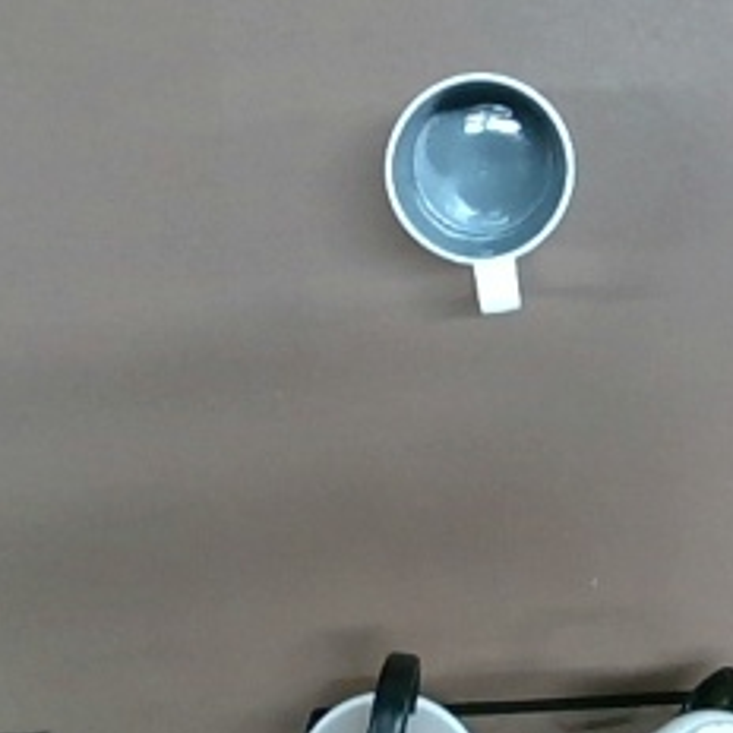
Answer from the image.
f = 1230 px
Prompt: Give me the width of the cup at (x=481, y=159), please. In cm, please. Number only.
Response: 8.9

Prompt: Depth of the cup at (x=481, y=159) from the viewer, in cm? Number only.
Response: 61.2

